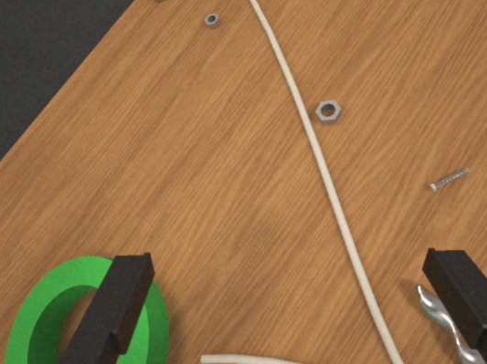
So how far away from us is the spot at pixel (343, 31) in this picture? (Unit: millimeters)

258

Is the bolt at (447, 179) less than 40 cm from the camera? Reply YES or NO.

YES

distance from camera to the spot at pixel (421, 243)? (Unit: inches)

7.6

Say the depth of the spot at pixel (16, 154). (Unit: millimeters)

339

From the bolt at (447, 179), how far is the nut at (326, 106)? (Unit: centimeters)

9.6

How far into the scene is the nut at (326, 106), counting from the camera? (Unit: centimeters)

23.7

